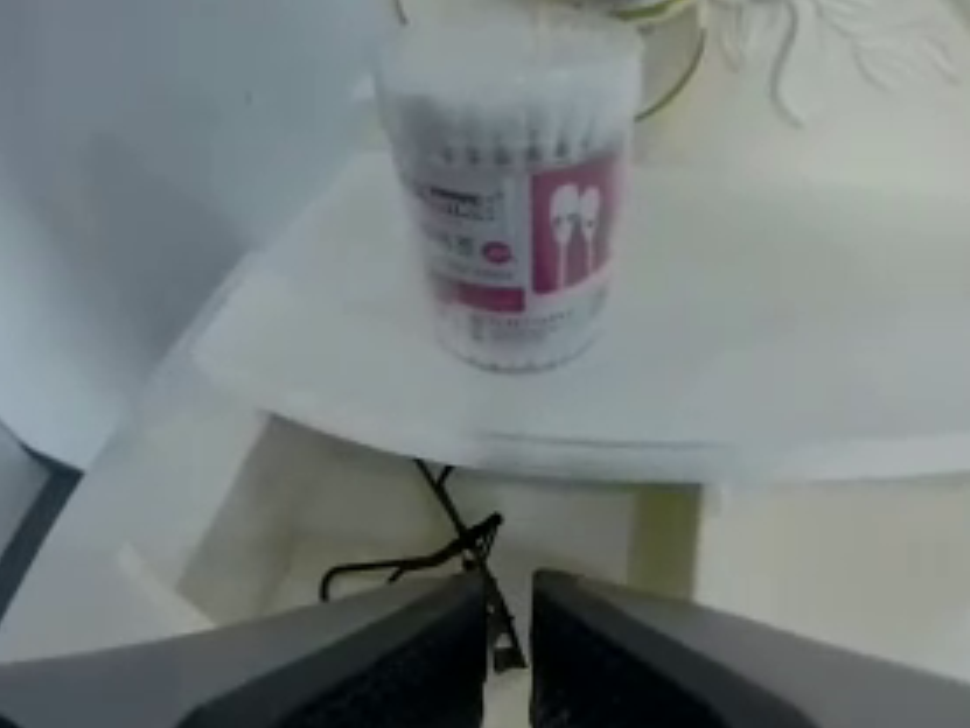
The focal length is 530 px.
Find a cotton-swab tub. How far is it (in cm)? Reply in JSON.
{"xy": [516, 201], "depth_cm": 10.2}
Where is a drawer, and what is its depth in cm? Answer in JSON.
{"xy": [257, 505], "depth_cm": 15.5}
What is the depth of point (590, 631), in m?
0.081
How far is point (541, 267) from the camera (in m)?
0.115
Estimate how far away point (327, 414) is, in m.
0.140
